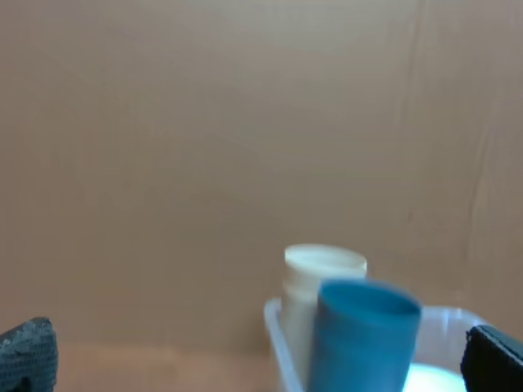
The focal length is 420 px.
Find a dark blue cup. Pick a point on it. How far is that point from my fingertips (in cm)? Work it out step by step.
Where the fingertips would meet: pixel (259, 339), depth ≈ 9.5 cm
Dark blue cup: pixel (343, 364), depth ≈ 33.6 cm
Ahead = object depth − fingertip depth = 33.6 − 9.5 = 24.1 cm
Right of the fingertips ≈ 6.5 cm
Down from the fingertips ≈ 10.6 cm
Straight-line distance = √(ahead² + right² + down²) = √(24.1² + 6.5² + 10.6²) = 27.1 cm
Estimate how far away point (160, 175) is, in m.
0.60
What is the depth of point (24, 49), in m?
0.56
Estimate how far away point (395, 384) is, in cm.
33.6
